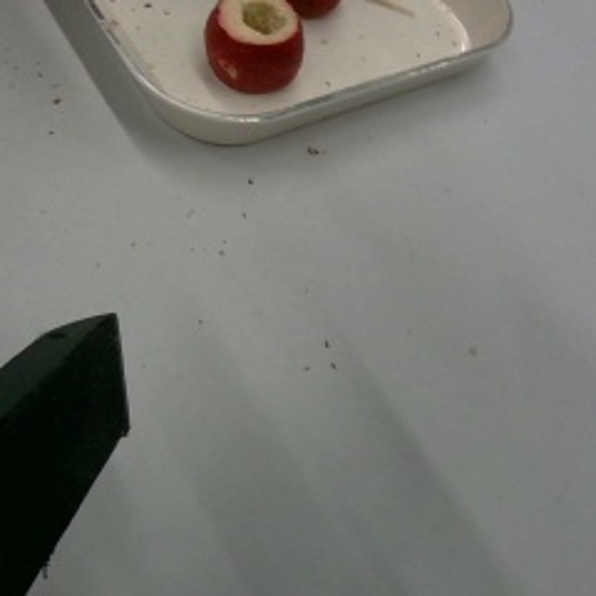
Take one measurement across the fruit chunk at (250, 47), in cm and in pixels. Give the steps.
Actual span ~ 2.8 cm
Endpoints: (207, 47), (301, 47)
Apparent span = 301 - 207 = 94 px
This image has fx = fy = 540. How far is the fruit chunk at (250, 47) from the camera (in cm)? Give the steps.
Distance from the camera = focal length * actual span / apparent span = 540 * 2.8 / 94 = 16.1 cm
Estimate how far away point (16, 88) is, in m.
0.156
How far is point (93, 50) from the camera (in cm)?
16.9
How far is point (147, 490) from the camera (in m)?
0.119
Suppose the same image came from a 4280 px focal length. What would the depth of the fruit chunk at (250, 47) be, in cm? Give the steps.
Distance from the camera = focal length * actual span / apparent span = 4280 * 2.8 / 94 = 127.5 cm
